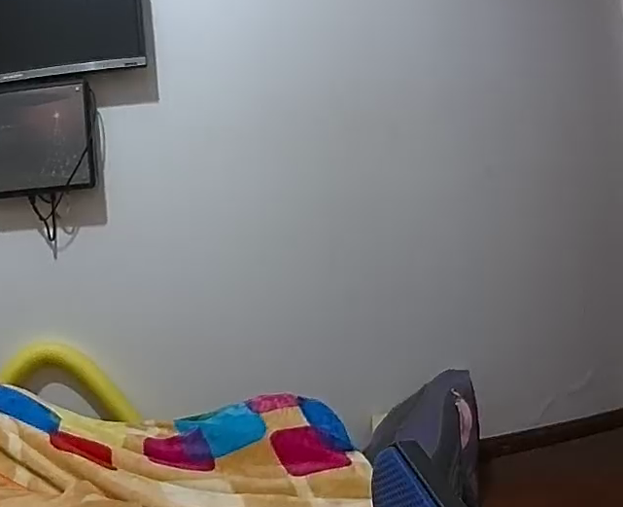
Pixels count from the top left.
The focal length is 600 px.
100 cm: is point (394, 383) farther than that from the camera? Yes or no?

Yes

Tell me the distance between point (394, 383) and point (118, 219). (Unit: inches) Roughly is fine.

38

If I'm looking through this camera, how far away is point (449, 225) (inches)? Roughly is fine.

72

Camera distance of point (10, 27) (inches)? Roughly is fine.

55

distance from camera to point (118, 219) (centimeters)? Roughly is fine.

160

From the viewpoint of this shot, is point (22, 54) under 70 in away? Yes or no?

Yes

